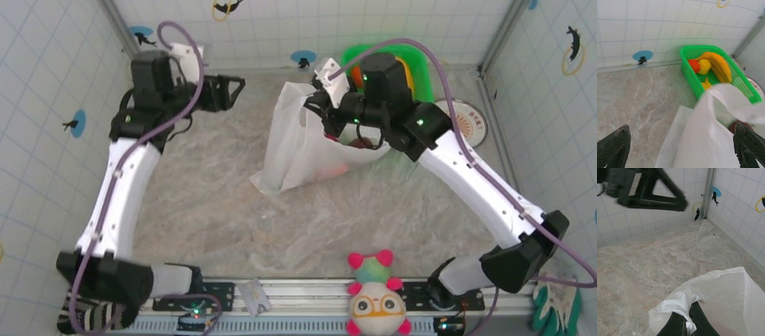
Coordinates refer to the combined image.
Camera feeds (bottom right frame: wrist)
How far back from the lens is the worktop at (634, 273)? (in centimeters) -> Maybe 55.3cm.
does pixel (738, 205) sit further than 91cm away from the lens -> No
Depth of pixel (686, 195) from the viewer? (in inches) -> 29.1in.
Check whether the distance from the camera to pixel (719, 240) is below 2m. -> Yes
